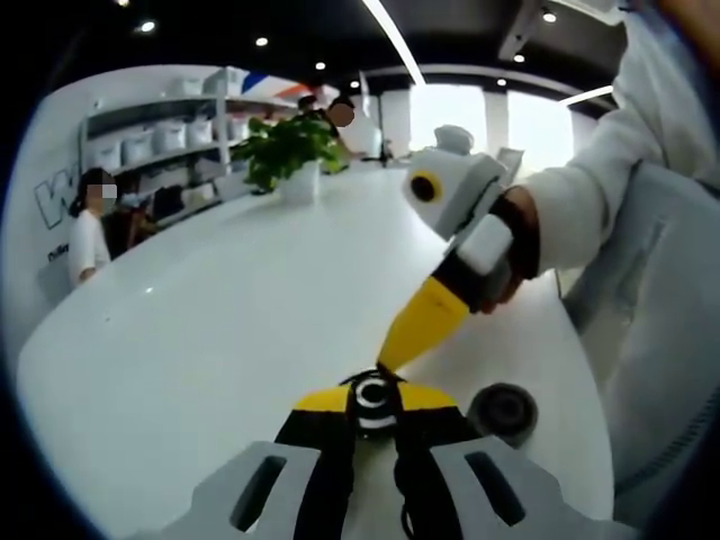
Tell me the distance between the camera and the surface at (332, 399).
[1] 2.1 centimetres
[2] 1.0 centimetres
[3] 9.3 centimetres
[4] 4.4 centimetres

[3]

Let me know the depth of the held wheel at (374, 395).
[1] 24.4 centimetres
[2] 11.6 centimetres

[2]

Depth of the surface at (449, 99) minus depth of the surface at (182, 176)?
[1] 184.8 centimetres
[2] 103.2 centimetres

[1]

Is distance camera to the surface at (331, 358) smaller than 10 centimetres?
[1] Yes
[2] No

[2]

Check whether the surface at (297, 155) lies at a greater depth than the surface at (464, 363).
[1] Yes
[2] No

[1]

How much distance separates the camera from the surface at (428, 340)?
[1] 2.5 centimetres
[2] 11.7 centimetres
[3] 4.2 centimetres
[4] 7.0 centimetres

[2]

